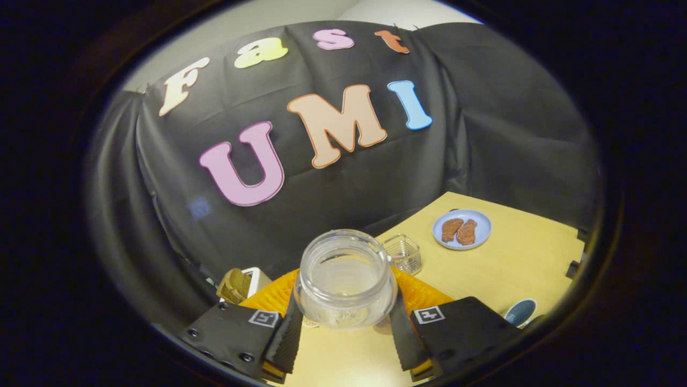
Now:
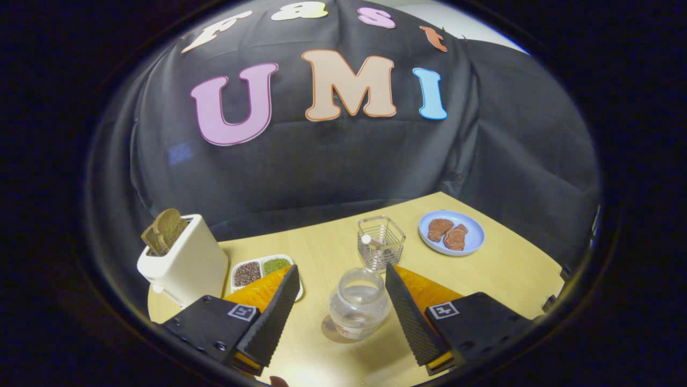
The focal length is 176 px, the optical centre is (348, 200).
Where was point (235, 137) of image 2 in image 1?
[259, 196]
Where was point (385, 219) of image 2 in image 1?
[401, 236]
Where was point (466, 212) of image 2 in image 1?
[472, 206]
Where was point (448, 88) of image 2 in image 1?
[425, 92]
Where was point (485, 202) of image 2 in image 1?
[494, 187]
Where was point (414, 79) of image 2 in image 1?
[391, 95]
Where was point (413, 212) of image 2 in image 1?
[426, 220]
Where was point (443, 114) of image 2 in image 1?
[428, 119]
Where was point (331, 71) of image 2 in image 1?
[319, 116]
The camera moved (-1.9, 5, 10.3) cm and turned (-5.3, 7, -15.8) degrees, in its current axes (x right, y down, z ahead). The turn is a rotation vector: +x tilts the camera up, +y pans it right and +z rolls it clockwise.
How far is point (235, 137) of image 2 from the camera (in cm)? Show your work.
Match in image 1: (259, 196)
Lens distortion: too large to triangulate
Depth ~ 40.8 cm
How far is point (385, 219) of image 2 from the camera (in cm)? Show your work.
Match in image 1: (401, 236)
Lens distortion: too large to triangulate
Depth ~ 36.8 cm
